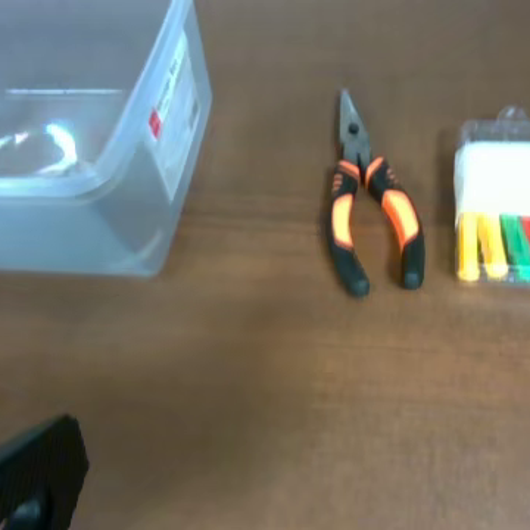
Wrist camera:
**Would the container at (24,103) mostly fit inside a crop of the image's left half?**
yes

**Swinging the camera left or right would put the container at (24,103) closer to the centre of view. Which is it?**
left

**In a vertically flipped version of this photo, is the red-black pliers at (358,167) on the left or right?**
right

